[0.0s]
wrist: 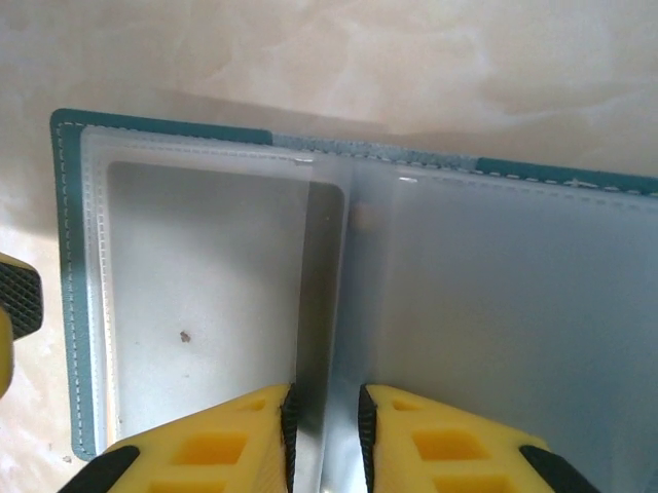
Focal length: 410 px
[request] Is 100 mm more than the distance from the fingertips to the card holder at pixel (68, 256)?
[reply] Yes
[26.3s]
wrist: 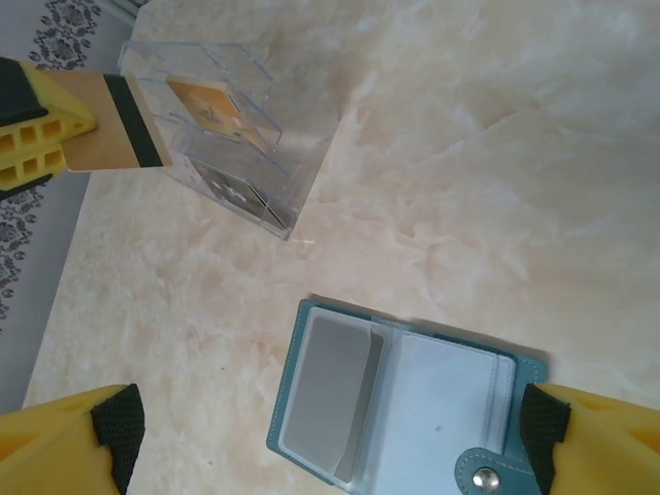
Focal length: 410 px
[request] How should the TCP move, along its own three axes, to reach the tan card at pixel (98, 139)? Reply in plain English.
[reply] It's 123 mm to the left, 33 mm up and 149 mm forward.
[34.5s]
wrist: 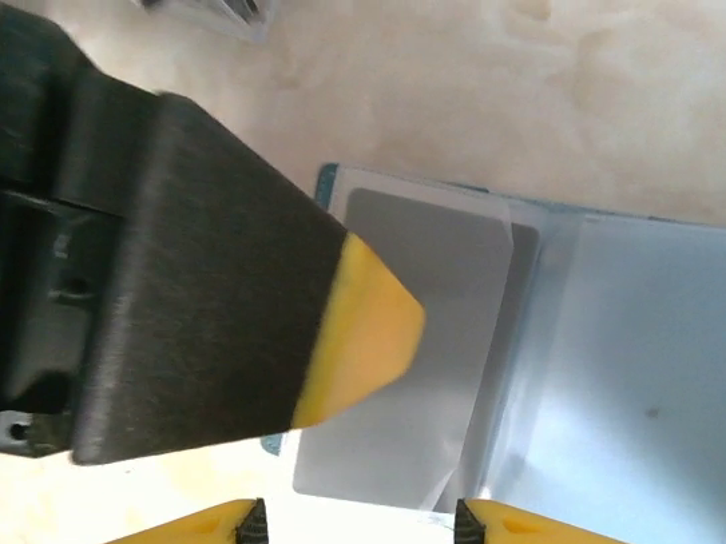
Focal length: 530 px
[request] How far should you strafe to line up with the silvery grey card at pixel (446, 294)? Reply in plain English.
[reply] Probably 26 mm to the right.
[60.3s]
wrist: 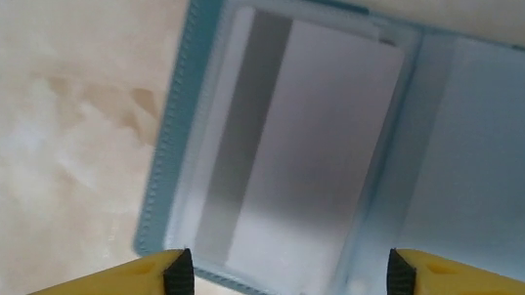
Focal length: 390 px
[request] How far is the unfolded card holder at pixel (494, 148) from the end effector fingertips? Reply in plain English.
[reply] The gap is 68 mm.
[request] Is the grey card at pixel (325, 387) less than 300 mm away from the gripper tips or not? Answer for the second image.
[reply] Yes
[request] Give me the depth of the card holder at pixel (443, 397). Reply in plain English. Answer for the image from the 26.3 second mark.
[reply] I'd say 208 mm.
